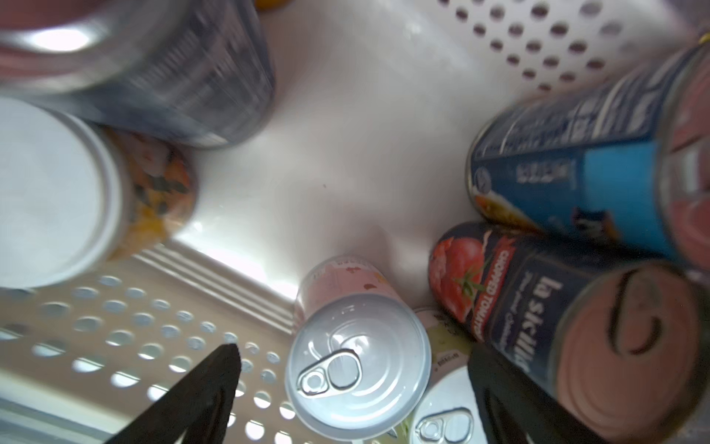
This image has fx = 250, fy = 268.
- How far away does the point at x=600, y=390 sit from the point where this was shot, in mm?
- Approximately 97 mm.
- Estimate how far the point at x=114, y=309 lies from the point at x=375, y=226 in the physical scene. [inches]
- approx 6.2 in
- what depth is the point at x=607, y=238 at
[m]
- Around 0.107 m.
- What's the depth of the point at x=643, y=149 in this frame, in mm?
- About 85 mm from the camera.
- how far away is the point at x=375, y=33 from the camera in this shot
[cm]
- It's 16.9 cm away.
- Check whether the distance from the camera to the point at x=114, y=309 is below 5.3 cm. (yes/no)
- no
